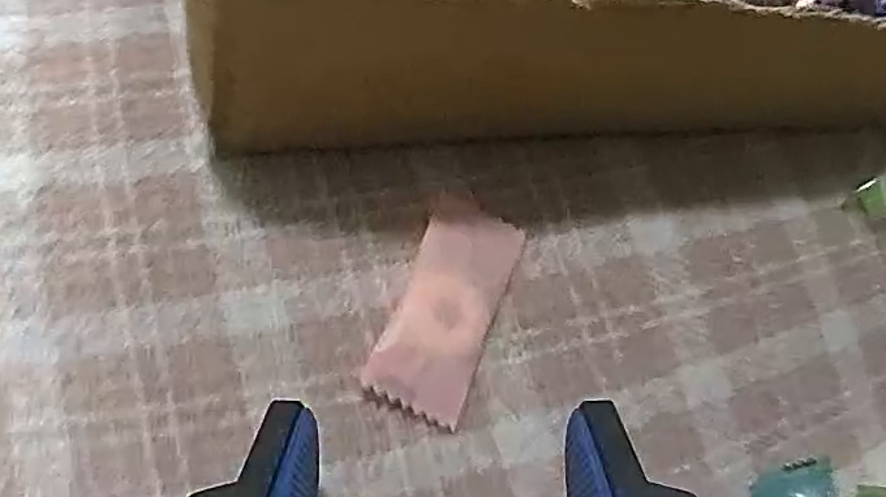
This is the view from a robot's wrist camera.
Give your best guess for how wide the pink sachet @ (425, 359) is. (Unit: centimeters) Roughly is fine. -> Approximately 2 centimeters.
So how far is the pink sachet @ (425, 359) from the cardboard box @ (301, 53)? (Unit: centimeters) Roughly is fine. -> Straight line: 7 centimeters.
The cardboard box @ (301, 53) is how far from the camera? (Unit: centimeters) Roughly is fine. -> The camera is 14 centimeters from the cardboard box @ (301, 53).
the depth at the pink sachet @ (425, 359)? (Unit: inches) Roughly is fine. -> The pink sachet @ (425, 359) sits about 6 inches away.
